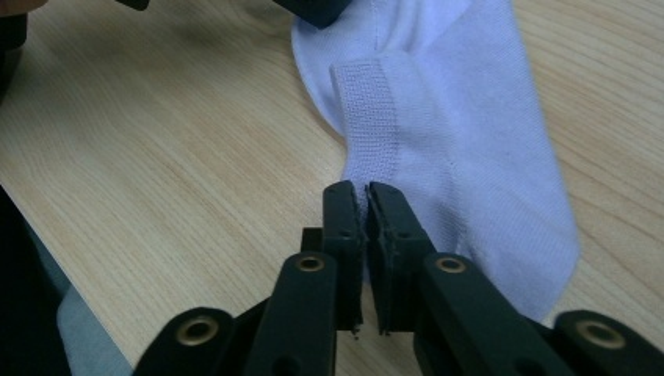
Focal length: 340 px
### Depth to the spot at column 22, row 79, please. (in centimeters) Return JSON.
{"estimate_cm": 15.7}

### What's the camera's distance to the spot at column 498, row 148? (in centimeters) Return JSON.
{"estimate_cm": 9.5}

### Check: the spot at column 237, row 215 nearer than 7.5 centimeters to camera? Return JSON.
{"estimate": false}

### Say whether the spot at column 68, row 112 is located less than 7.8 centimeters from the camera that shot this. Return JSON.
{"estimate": false}

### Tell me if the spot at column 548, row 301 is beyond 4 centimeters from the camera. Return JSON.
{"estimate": true}

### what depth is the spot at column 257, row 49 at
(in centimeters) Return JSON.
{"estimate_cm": 14.8}

